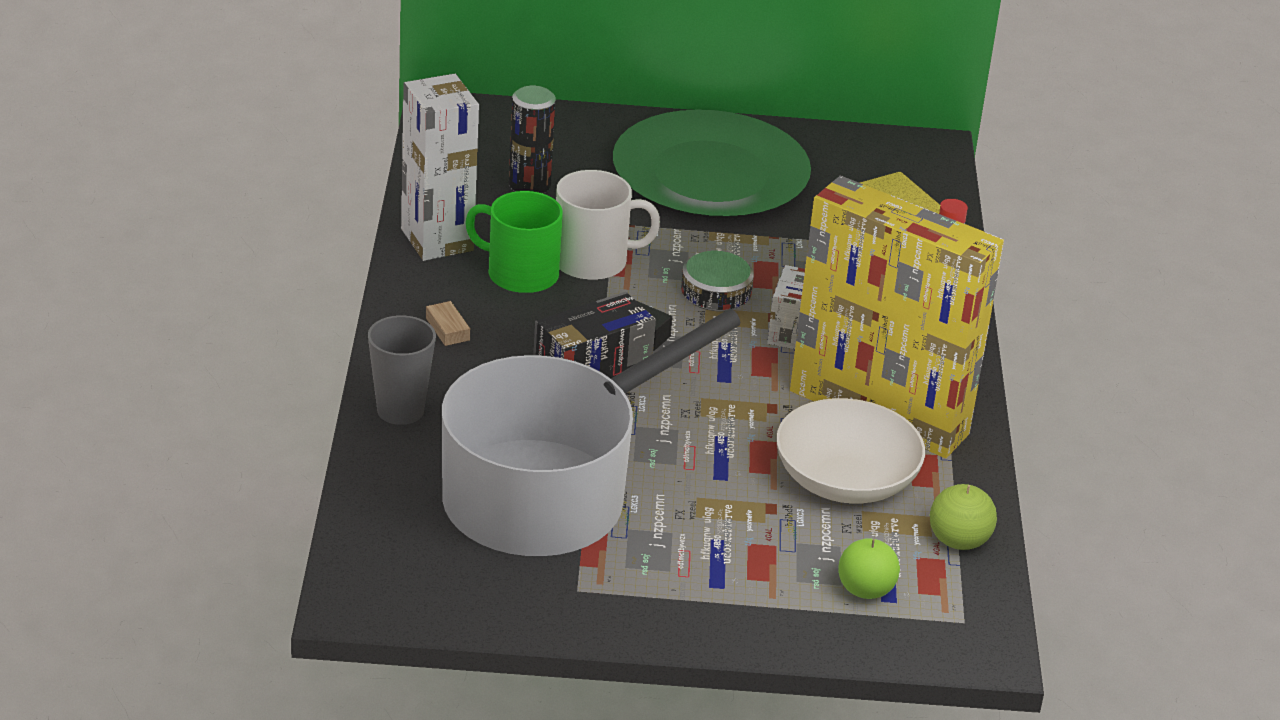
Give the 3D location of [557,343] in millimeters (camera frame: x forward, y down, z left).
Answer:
(2915, -18, 92)

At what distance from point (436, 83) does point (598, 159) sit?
34.3 centimetres

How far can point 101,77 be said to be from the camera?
15.994ft

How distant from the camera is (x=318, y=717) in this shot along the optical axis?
356.2 cm

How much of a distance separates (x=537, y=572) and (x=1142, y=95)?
106.47 inches

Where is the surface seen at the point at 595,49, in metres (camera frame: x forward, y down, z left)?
(3.437, -0.407, 0.058)

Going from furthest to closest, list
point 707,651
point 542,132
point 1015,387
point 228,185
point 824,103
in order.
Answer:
1. point 228,185
2. point 1015,387
3. point 824,103
4. point 542,132
5. point 707,651

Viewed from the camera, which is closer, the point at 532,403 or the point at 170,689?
the point at 532,403

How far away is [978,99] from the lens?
3.461 meters

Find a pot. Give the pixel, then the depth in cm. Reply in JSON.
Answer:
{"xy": [546, 434], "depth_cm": 287.9}

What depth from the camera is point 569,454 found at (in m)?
2.868

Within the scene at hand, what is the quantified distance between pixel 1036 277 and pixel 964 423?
1671 millimetres

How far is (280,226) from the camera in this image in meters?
4.516

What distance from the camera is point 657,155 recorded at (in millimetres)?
3379

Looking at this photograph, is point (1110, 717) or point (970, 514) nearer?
point (970, 514)

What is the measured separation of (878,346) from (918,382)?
5.9cm

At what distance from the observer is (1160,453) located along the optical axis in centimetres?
416.5

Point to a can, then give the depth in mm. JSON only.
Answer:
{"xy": [717, 280], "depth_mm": 3104}

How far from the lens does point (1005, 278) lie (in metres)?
4.537
